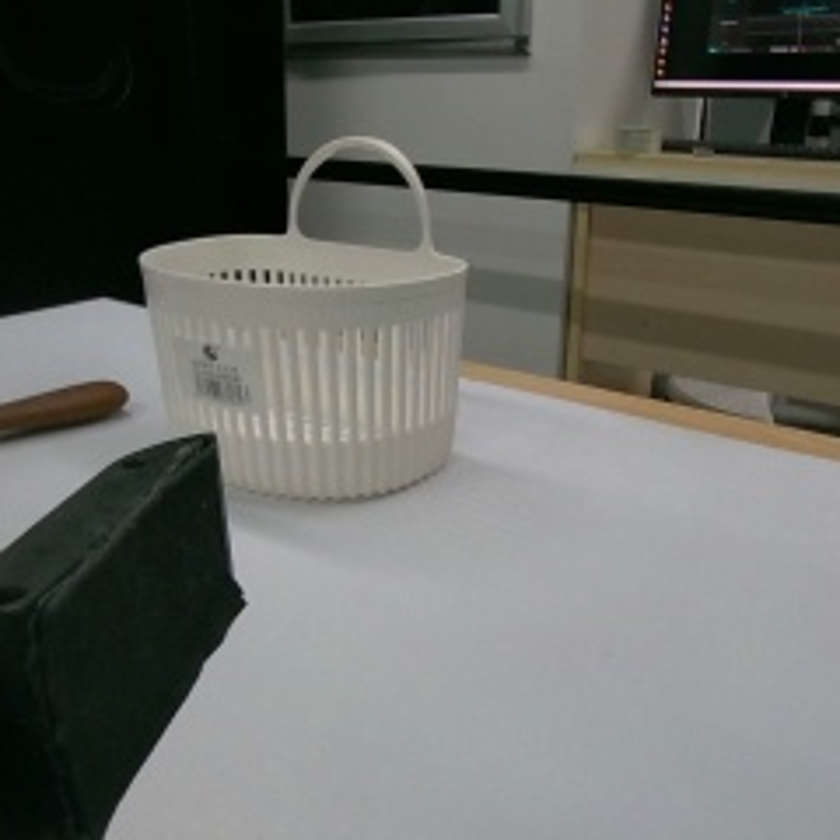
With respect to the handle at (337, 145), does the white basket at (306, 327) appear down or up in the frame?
Down
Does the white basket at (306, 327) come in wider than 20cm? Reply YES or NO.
NO
